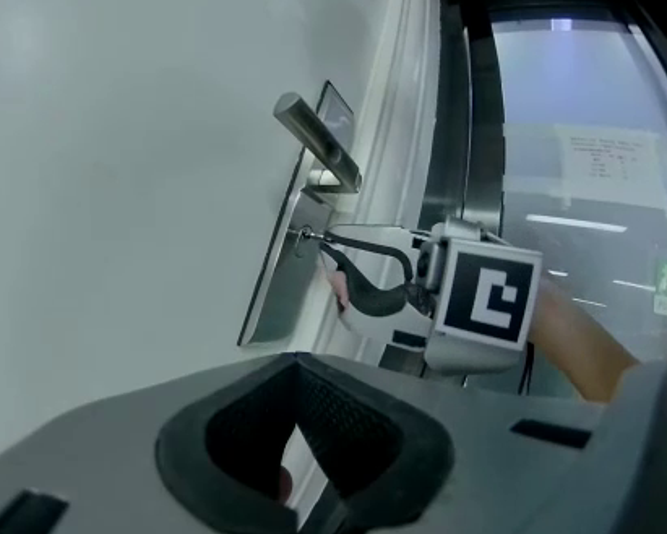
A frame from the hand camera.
handle (x, y): [320, 143]
depth of the key: 27 cm
